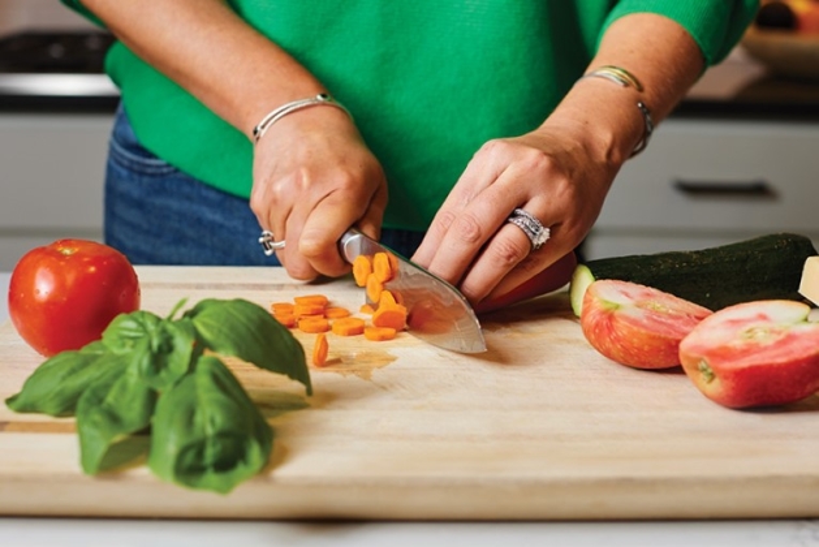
<question>What's the spatial distance between the red tomato at (69, 293) and the green zucchini at (707, 272)? Use inches. Answer in JSON.</question>
<answer>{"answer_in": 16.1}</answer>
<question>teleop here, will the red tomato at (69, 293) fit between the pads at 6 inches open? Answer in JSON.</question>
<answer>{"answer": true}</answer>
<question>How far does the green zucchini at (707, 272) lie from the point of view of this shot? Use inches. Answer in JSON.</question>
<answer>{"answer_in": 43.2}</answer>
<question>What is the longest dimension of the basil sprig at (169, 392)? Use inches. Answer in JSON.</question>
<answer>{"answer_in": 6.0}</answer>
<question>Which is further into the scene, the basil sprig at (169, 392) or the red tomato at (69, 293)? Answer in JSON.</question>
<answer>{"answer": "red tomato"}</answer>
